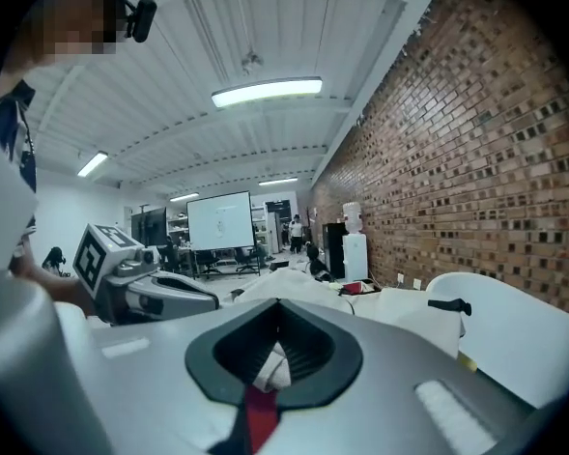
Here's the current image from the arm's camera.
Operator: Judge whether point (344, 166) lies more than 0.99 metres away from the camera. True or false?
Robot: true
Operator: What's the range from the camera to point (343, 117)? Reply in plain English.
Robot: Point (343, 117) has a depth from the camera of 2.09 metres.
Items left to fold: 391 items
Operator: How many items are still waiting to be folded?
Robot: 391 items
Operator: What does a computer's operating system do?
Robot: It manages the computer's hardware and lets other programs run on it.
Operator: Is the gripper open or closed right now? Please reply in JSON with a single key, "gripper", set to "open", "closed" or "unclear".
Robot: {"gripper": "unclear"}
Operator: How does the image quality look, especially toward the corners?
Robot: Fisheye-distorted, with dark corners
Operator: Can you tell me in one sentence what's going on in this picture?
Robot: A wide-angle view from a gripper shows a workshop-like room with a brick wall on the right, a whiteboard or screen in the background, pale cloth ahead and part of a person at the left edge.
